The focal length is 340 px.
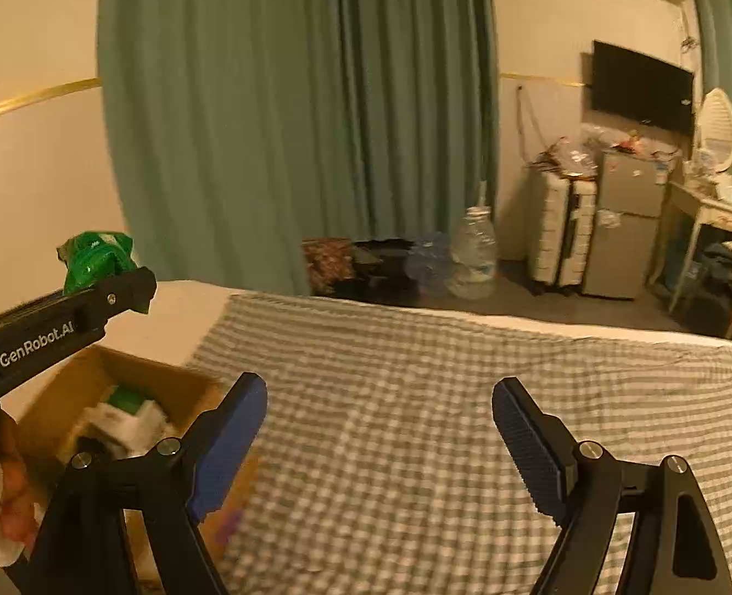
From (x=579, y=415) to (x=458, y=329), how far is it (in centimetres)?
23.4

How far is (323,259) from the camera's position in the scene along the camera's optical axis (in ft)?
5.819

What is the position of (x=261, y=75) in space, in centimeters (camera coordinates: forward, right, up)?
(108.0, -42.5, 86.6)

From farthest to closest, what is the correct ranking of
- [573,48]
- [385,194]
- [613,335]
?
[385,194]
[573,48]
[613,335]

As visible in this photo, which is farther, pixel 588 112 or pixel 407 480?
pixel 588 112

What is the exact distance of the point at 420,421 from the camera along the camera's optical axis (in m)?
0.410

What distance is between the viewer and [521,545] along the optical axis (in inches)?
9.95

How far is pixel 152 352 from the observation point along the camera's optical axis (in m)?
0.541

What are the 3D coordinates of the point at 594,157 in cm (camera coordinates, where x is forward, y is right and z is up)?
(129.3, 113.2, 69.0)

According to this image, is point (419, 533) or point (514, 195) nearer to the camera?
point (419, 533)

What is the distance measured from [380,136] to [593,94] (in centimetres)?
131.9

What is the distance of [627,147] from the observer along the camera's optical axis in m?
1.226

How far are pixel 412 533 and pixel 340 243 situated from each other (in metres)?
1.701

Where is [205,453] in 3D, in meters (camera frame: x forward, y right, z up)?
(0.073, -0.041, -0.040)

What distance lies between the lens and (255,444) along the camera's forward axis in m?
0.399

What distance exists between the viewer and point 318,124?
1.633 meters

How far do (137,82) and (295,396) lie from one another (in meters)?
0.904

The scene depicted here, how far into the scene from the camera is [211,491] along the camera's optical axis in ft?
0.230

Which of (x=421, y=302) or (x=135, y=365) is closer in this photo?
(x=135, y=365)

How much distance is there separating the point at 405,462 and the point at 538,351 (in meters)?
0.260

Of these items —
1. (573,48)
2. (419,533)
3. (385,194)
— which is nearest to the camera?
(419,533)

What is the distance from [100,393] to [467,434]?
51.8cm

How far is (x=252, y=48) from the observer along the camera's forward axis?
990mm
